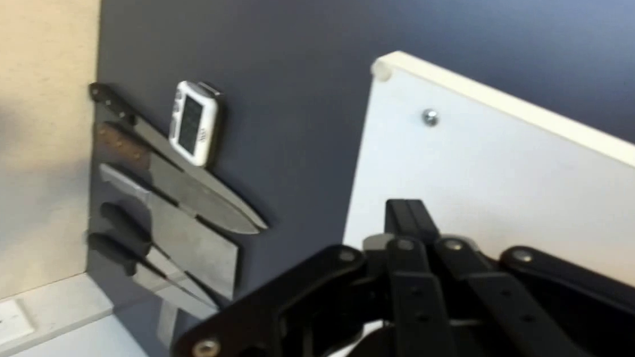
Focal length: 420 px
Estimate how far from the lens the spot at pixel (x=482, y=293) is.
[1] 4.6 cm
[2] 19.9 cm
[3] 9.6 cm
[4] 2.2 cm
[3]
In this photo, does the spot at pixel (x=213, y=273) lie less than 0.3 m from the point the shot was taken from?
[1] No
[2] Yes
[1]
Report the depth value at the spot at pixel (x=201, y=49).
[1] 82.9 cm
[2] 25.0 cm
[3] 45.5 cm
[3]
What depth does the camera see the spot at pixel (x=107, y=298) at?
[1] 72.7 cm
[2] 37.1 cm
[1]
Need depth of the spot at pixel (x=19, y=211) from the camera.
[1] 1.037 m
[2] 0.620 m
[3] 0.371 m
[2]
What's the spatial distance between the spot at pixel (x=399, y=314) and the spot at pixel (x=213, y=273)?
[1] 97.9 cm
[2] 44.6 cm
[2]
